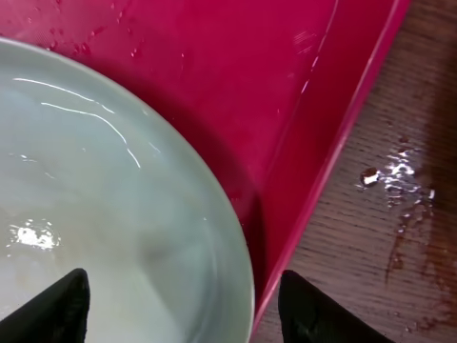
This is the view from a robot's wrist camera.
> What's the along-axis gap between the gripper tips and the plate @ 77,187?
2.9 centimeters
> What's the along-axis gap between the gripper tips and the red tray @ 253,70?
3.9 centimeters
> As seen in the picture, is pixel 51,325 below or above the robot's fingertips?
below
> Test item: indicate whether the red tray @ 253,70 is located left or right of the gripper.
right
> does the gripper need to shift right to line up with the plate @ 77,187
no
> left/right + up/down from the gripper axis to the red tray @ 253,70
right: 2.4 centimeters and up: 5.8 centimeters
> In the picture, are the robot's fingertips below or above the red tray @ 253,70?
below
